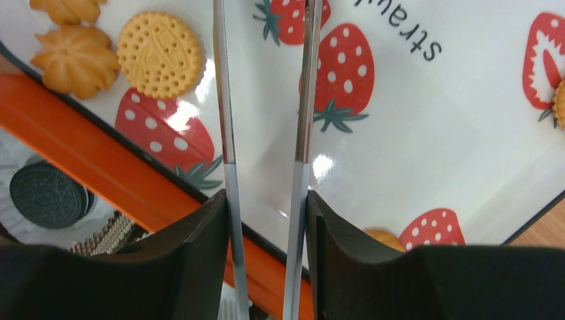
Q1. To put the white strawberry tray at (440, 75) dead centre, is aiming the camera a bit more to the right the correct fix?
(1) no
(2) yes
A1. 2

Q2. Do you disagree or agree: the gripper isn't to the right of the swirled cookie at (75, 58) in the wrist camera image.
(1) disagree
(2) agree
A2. 1

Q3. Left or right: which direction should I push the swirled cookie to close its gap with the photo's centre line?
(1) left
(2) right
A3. 2

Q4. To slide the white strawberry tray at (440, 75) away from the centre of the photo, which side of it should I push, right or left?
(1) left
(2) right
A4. 1

